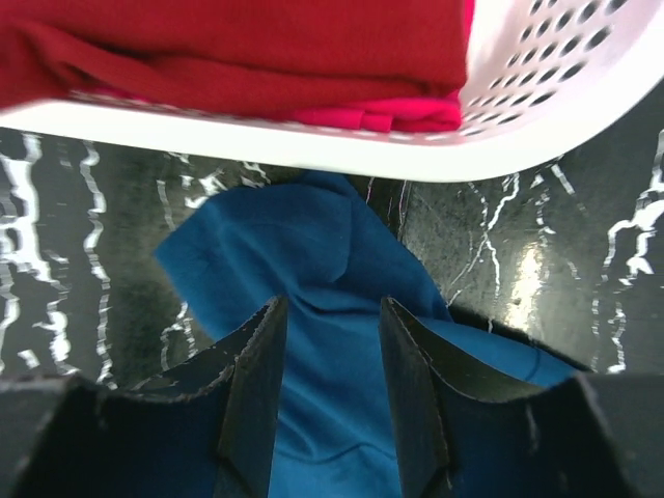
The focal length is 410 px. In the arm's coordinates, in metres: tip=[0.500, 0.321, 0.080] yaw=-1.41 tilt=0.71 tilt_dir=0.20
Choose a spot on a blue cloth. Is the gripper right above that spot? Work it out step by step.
Blue cloth: at (305, 241)
Where the gripper would land: (336, 277)
Gap right in the image: about -0.014 m
Gap up in the image: about 0.018 m
Image right, in the arm's axes = (cos(yaw), sin(yaw)) = (cos(-1.41), sin(-1.41)) = (0.160, -0.987)
Image up, in the arm's axes = (-sin(yaw), cos(yaw)) = (0.987, 0.160)
Move = gap right * image right + gap up * image up = -0.014 * (0.160, -0.987) + 0.018 * (0.987, 0.160) = (0.016, 0.017) m
New position = tip + move = (0.500, 0.321) + (0.016, 0.017) = (0.516, 0.338) m
Distance to move = sqrt(0.016^2 + 0.017^2) = 0.023 m
Lined up (within 0.02 m)? 0.023 >= 0.02, so no
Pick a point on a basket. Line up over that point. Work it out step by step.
Basket: at (558, 67)
Where the gripper would land: (336, 277)
Gap right in the image: about 0.076 m
Gap up in the image: about 0.081 m
Image right, in the arm's axes = (cos(yaw), sin(yaw)) = (cos(-1.41), sin(-1.41)) = (0.160, -0.987)
Image up, in the arm's axes = (-sin(yaw), cos(yaw)) = (0.987, 0.160)
Move = gap right * image right + gap up * image up = 0.076 * (0.160, -0.987) + 0.081 * (0.987, 0.160) = (0.092, -0.062) m
New position = tip + move = (0.500, 0.321) + (0.092, -0.062) = (0.592, 0.259) m
Distance to move = sqrt(0.092^2 + (-0.062)^2) = 0.111 m
Lined up to begin with (within 0.02 m)? 0.111 >= 0.02, so no
